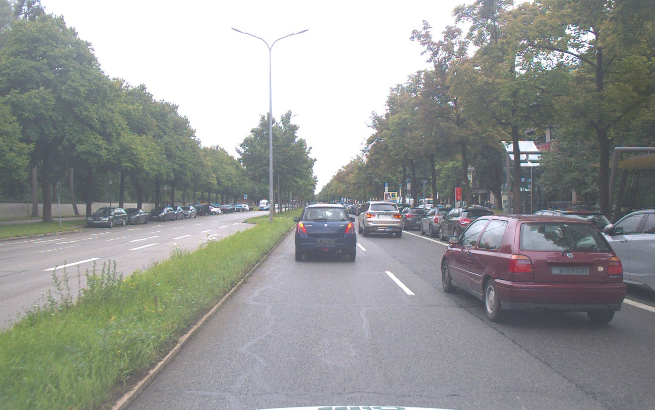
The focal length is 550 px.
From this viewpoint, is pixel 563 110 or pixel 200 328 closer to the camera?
pixel 200 328

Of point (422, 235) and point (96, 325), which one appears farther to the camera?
point (422, 235)

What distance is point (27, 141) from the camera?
40.5m

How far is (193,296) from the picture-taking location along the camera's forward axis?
7055 millimetres

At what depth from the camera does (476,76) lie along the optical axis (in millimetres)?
22037

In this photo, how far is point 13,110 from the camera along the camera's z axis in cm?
3457

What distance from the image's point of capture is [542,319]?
6.93 m

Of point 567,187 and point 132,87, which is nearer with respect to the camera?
point 567,187

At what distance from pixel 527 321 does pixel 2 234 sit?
29.5 metres

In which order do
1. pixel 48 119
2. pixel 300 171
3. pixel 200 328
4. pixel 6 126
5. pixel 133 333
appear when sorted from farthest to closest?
pixel 300 171 > pixel 48 119 > pixel 6 126 > pixel 200 328 > pixel 133 333

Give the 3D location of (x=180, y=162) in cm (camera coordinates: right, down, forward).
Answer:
(-1683, -411, 6107)

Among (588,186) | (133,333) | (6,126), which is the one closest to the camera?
(133,333)

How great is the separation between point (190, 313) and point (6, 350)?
2537 millimetres

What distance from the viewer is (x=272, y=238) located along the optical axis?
19334 millimetres

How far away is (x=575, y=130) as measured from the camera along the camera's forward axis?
17.4m

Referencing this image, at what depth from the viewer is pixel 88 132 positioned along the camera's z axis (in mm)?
38351

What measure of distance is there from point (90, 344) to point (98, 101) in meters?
40.0

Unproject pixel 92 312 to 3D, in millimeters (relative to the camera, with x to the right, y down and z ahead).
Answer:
(-2564, 1127, 5880)

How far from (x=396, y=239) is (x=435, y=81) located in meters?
12.6

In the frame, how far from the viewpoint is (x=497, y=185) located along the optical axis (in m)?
78.0

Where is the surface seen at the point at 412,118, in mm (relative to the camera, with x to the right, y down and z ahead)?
(5397, -5391, 37407)

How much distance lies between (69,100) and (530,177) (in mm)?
36365

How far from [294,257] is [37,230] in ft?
77.1
